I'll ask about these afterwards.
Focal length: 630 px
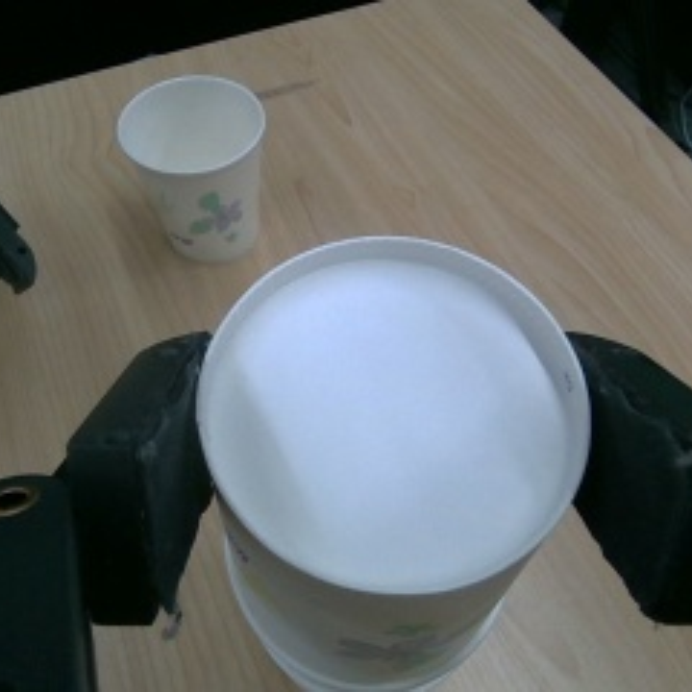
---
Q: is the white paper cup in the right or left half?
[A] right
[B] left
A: B
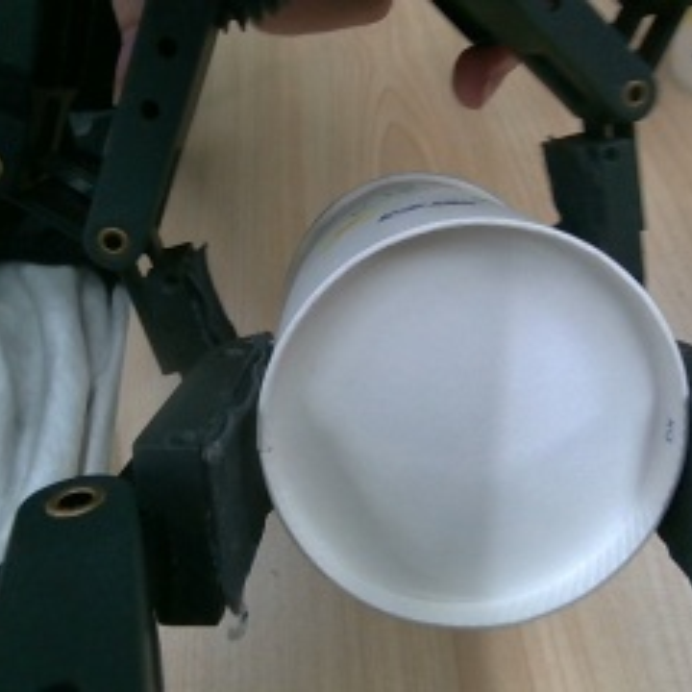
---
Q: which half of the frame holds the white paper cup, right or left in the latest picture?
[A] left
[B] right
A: B
